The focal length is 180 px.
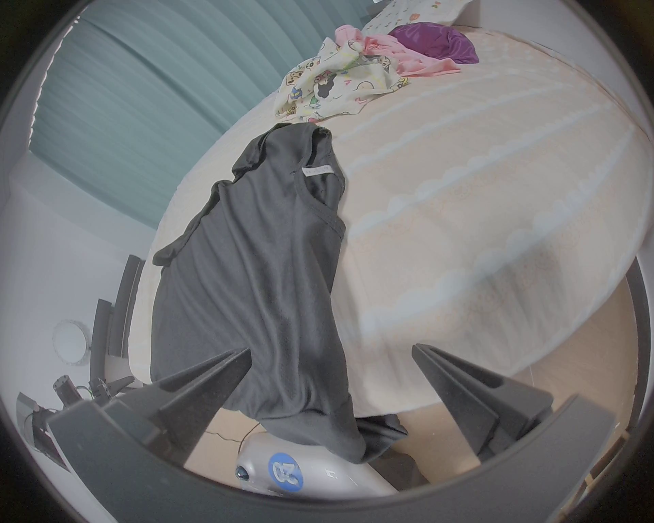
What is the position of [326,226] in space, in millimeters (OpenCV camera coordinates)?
(0, -31, 154)

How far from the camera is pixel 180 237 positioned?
41.3cm

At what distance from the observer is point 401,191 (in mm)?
144

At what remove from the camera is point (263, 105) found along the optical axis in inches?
27.03

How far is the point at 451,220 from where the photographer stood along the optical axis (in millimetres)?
115

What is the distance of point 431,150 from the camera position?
14.2cm

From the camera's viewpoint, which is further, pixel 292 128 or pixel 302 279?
pixel 292 128

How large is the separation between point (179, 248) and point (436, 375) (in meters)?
0.56

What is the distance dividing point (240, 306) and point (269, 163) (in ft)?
0.79

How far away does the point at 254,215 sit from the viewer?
0.766 ft

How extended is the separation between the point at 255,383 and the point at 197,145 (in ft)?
6.42

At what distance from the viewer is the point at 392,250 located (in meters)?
0.13

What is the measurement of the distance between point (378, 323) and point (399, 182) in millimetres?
124

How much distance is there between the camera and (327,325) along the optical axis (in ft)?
0.39

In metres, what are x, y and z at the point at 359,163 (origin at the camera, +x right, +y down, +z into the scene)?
(0.037, -0.110, 0.181)

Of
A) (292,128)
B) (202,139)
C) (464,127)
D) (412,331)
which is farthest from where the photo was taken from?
(202,139)

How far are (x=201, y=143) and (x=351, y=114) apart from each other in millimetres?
1752

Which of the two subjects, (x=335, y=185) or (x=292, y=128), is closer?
(x=335, y=185)

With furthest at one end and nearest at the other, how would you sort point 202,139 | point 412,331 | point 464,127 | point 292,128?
point 202,139 → point 292,128 → point 464,127 → point 412,331

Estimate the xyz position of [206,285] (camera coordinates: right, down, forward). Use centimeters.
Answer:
(-18.3, 3.6, 23.7)

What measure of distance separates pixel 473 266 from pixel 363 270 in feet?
0.26

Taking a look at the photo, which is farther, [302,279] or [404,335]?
[302,279]

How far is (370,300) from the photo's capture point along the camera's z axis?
0.13 meters
